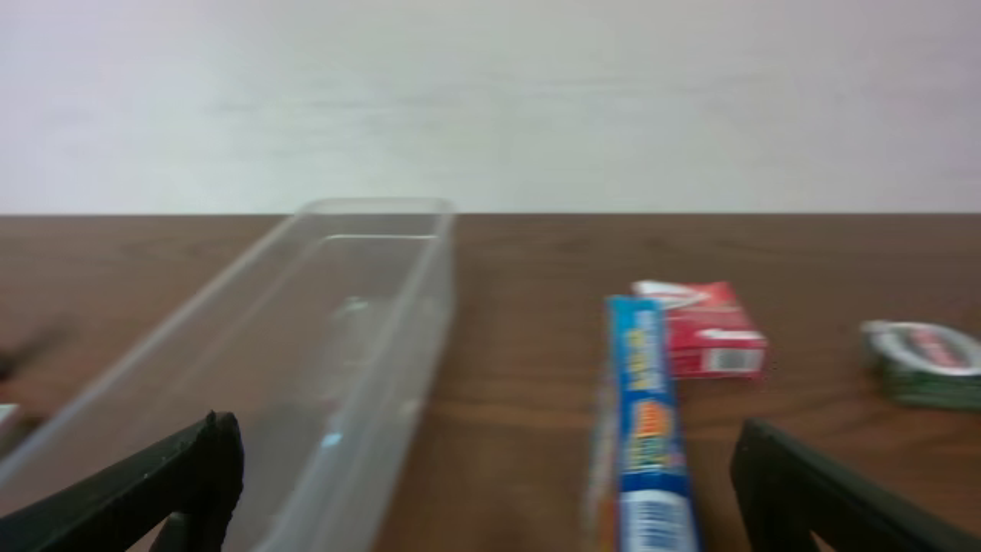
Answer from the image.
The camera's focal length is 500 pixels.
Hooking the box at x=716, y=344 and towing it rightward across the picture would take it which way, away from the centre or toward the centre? away from the centre
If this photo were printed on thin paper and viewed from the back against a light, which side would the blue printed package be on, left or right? left
